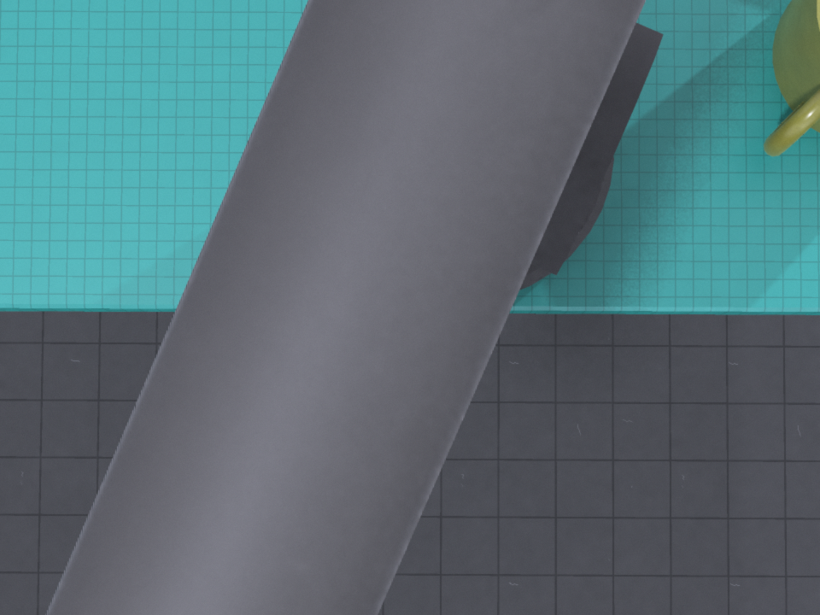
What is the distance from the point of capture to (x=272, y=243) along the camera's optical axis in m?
0.479

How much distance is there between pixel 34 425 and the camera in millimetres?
1872

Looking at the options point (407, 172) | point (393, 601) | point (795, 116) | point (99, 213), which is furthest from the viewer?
point (393, 601)

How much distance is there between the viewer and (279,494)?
476 mm

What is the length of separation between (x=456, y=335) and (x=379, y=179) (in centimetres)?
4.6

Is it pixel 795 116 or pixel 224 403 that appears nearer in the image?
pixel 224 403

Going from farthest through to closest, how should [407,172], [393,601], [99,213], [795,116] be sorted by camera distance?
1. [393,601]
2. [99,213]
3. [795,116]
4. [407,172]

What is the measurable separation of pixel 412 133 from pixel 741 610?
1464 millimetres

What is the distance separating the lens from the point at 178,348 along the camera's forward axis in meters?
0.494

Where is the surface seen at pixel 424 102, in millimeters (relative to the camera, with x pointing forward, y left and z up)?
(471, -4, 51)

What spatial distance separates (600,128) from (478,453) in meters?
1.164

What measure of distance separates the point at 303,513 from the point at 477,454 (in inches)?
55.04

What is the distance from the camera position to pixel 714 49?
3.141 feet

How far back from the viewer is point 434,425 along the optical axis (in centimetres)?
49.3

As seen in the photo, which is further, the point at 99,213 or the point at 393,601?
the point at 393,601

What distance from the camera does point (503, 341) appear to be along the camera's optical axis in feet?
6.158

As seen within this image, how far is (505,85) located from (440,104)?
0.017m

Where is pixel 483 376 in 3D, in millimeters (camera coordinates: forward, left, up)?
(1875, -73, -68)

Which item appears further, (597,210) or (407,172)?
(597,210)

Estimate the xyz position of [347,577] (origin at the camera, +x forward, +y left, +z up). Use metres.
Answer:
(0.489, 0.016, -0.070)

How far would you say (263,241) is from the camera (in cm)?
48.1

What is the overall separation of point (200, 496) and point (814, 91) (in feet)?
1.685

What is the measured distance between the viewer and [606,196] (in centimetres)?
92.1
